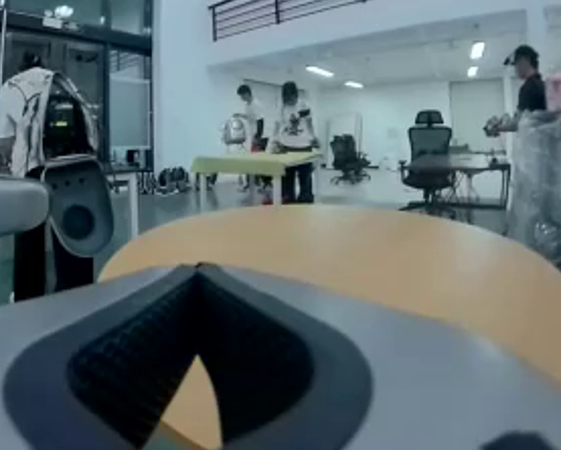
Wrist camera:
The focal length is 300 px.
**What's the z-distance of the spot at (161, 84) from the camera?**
4494 millimetres

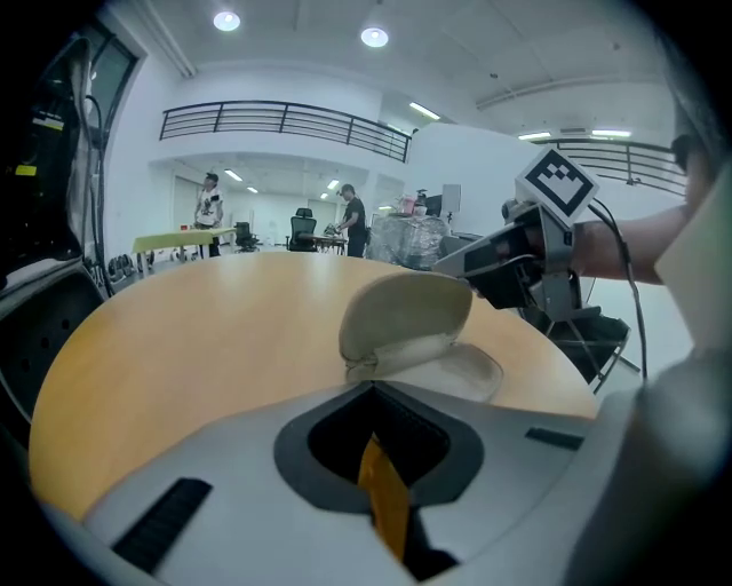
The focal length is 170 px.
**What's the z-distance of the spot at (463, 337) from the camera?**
266 millimetres

